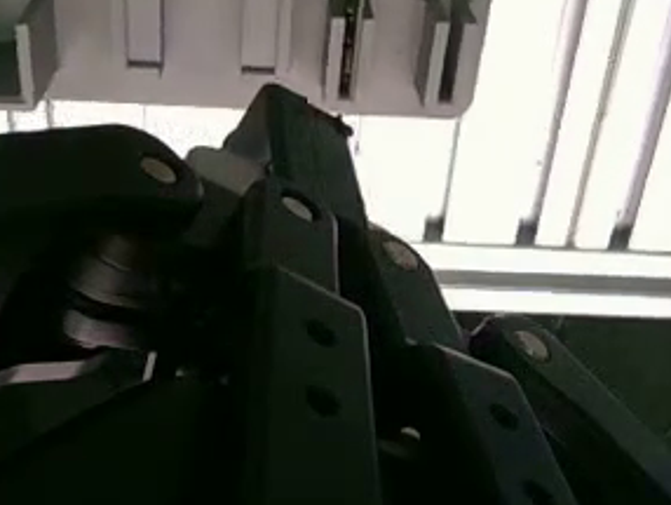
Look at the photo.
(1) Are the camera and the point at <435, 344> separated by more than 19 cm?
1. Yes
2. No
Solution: 2. No
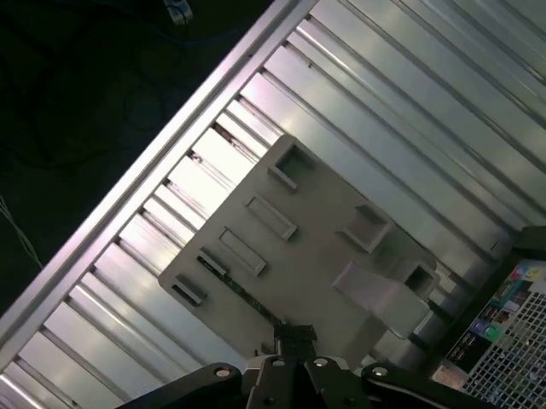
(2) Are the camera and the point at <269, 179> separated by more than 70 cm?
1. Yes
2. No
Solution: 2. No
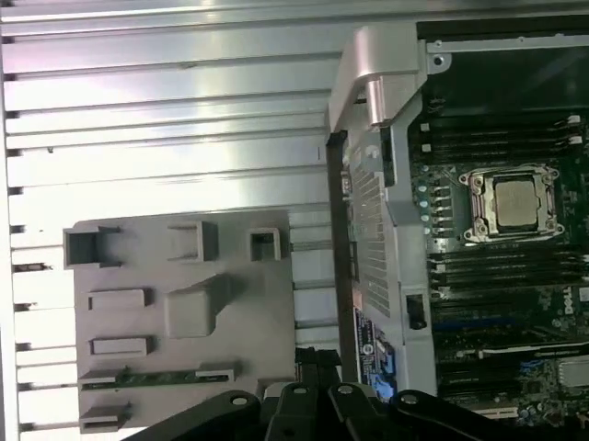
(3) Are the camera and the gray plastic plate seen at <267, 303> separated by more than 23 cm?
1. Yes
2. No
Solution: 1. Yes
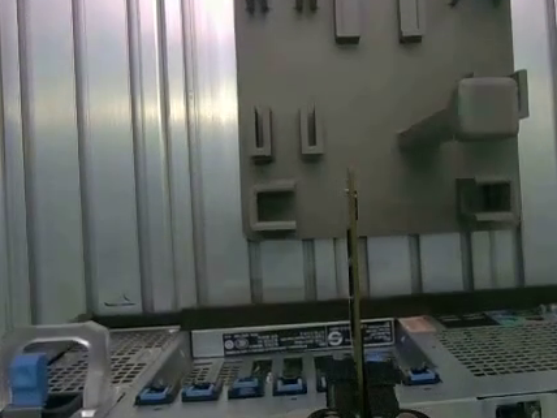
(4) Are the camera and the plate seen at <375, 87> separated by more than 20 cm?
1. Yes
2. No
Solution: 1. Yes
